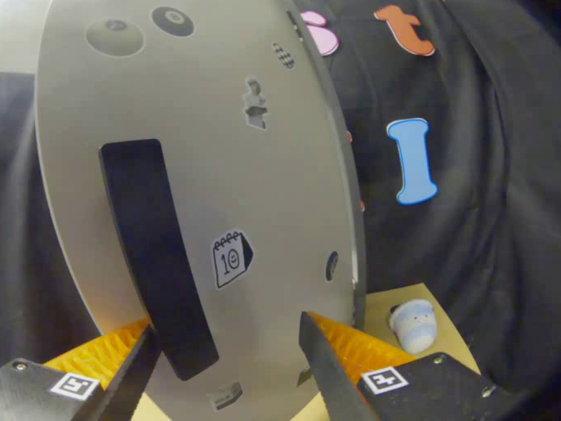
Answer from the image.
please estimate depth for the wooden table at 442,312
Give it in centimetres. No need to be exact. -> 64
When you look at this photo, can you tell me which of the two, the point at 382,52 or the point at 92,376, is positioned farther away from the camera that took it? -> point at 382,52
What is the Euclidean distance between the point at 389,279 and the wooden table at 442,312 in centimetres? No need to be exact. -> 25
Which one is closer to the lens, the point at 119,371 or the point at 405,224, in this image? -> point at 119,371
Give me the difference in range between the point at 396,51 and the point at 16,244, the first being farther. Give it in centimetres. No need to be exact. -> 27
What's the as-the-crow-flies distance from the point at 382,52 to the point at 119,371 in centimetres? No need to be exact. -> 94
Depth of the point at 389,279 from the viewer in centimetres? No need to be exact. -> 85
